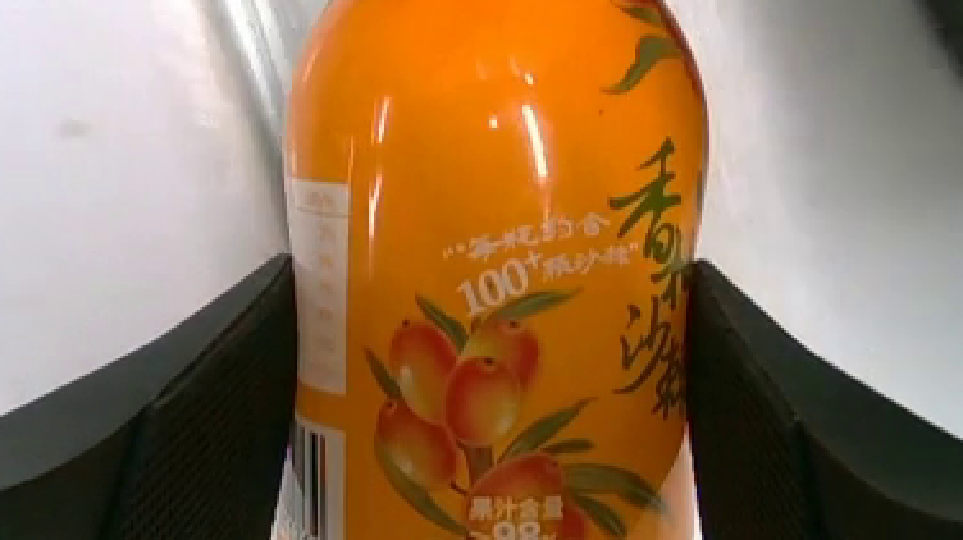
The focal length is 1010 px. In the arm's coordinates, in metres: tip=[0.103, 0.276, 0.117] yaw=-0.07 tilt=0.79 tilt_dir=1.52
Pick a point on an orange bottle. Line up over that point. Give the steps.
Orange bottle: pixel (493, 229)
Going straight down, the gripper lands at: (496, 277)
Gap right in the picture: about 0.002 m
Gap up in the picture: about 0.013 m
Picture right, in the arm's axes = (cos(yaw), sin(yaw)) = (cos(-0.07), sin(-0.07)) = (0.998, -0.070)
Picture up, in the arm's axes = (-sin(yaw), cos(yaw)) = (0.070, 0.998)
Move = gap right * picture right + gap up * picture up = 0.002 * (0.998, -0.070) + 0.013 * (0.070, 0.998) = (0.003, 0.013) m
Goal = tip + move = (0.103, 0.276) + (0.003, 0.013) = (0.106, 0.289) m
Distance to move = sqrt(0.003^2 + 0.013^2) = 0.013 m
Already lined up (within 0.02 m)? 0.013 < 0.02, so yes
